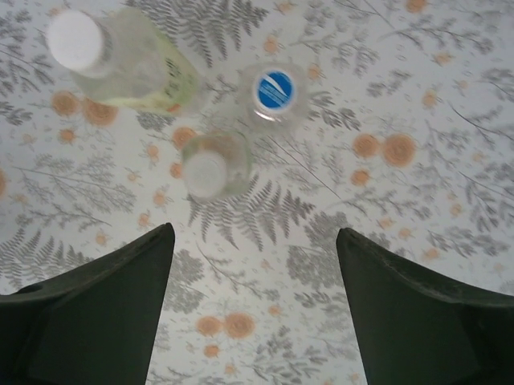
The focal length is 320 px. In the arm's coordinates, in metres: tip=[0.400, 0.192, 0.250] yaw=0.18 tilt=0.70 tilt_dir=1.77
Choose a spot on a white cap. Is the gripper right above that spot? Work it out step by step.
White cap: pixel (75, 38)
Spot straight below the gripper: (261, 174)
Gap right in the image: about -0.091 m
Gap up in the image: about 0.093 m
Image right, in the arm's axes = (cos(yaw), sin(yaw)) = (cos(0.18), sin(0.18)) = (0.984, 0.179)
Image up, in the arm's axes = (-sin(yaw), cos(yaw)) = (-0.179, 0.984)
Move = gap right * image right + gap up * image up = -0.091 * (0.984, 0.179) + 0.093 * (-0.179, 0.984) = (-0.106, 0.075) m
Target = tip + move = (0.400, 0.192) + (-0.106, 0.075) = (0.294, 0.267) m
Distance to move = sqrt((-0.106)^2 + 0.075^2) = 0.130 m
Lined up (within 0.02 m)? 0.130 >= 0.02, so no
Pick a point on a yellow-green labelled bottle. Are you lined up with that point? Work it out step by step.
Yellow-green labelled bottle: pixel (140, 76)
Spot straight below the gripper: (261, 174)
Gap right in the image: about -0.072 m
Gap up in the image: about 0.081 m
Image right, in the arm's axes = (cos(yaw), sin(yaw)) = (cos(0.18), sin(0.18)) = (0.984, 0.179)
Image up, in the arm's axes = (-sin(yaw), cos(yaw)) = (-0.179, 0.984)
Move = gap right * image right + gap up * image up = -0.072 * (0.984, 0.179) + 0.081 * (-0.179, 0.984) = (-0.085, 0.067) m
Target = tip + move = (0.400, 0.192) + (-0.085, 0.067) = (0.315, 0.259) m
Distance to move = sqrt((-0.085)^2 + 0.067^2) = 0.108 m
Lined up (within 0.02 m)? 0.108 >= 0.02, so no
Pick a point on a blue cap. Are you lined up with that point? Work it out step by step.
Blue cap: pixel (275, 90)
Spot straight below the gripper: (261, 174)
Gap right in the image: about 0.012 m
Gap up in the image: about 0.075 m
Image right, in the arm's axes = (cos(yaw), sin(yaw)) = (cos(0.18), sin(0.18)) = (0.984, 0.179)
Image up, in the arm's axes = (-sin(yaw), cos(yaw)) = (-0.179, 0.984)
Move = gap right * image right + gap up * image up = 0.012 * (0.984, 0.179) + 0.075 * (-0.179, 0.984) = (-0.002, 0.076) m
Target = tip + move = (0.400, 0.192) + (-0.002, 0.076) = (0.398, 0.268) m
Distance to move = sqrt((-0.002)^2 + 0.076^2) = 0.076 m
Lined up (within 0.02 m)? 0.076 >= 0.02, so no
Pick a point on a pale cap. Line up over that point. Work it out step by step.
Pale cap: pixel (206, 172)
Spot straight below the gripper: (261, 174)
Gap right in the image: about -0.037 m
Gap up in the image: about 0.019 m
Image right, in the arm's axes = (cos(yaw), sin(yaw)) = (cos(0.18), sin(0.18)) = (0.984, 0.179)
Image up, in the arm's axes = (-sin(yaw), cos(yaw)) = (-0.179, 0.984)
Move = gap right * image right + gap up * image up = -0.037 * (0.984, 0.179) + 0.019 * (-0.179, 0.984) = (-0.040, 0.012) m
Target = tip + move = (0.400, 0.192) + (-0.040, 0.012) = (0.360, 0.204) m
Distance to move = sqrt((-0.040)^2 + 0.012^2) = 0.042 m
Lined up to begin with (within 0.02 m)? 0.042 >= 0.02, so no
